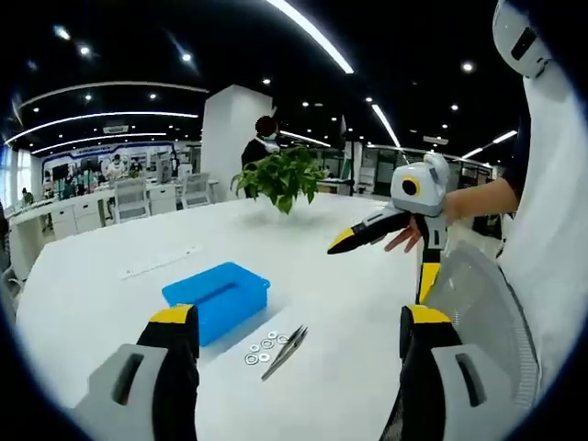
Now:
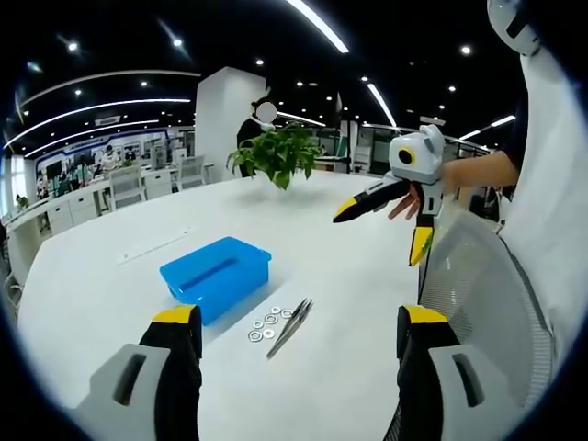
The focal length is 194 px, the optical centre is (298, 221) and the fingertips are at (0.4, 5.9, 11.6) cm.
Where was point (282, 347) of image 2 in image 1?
[277, 370]
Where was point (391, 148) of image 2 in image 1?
[395, 178]
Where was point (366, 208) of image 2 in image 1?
[363, 240]
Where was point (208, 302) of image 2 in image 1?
[207, 324]
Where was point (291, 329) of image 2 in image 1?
[286, 354]
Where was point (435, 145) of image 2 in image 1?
[440, 175]
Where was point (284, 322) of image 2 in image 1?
[280, 347]
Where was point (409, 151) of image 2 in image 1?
[414, 181]
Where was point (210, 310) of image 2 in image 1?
[209, 332]
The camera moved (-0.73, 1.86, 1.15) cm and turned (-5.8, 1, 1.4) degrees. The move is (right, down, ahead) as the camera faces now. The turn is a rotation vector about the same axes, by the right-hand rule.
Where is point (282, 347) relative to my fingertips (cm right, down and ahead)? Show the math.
In image 1: (277, 370)
Lens distortion: too large to triangulate
Depth: about 20.8 cm
Right of the camera: about -1.9 cm
Down from the camera: about 15.9 cm
Offset = (right, down, depth) - fingertips = (-1.9, 15.9, 20.8) - (0.4, 5.9, 11.6) = (-2.3, 10.0, 9.2) cm
Is that point where the fingertips would close? no
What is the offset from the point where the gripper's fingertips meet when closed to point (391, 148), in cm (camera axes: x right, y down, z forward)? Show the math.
In image 1: (395, 178)
Lens distortion: too large to triangulate
Depth: about 24.4 cm
Right of the camera: about 13.6 cm
Down from the camera: about -10.6 cm
Offset = (right, down, depth) - fingertips = (13.6, -10.6, 24.4) - (0.4, 5.9, 11.6) = (13.2, -16.5, 12.8) cm
Is that point where the fingertips would close? no
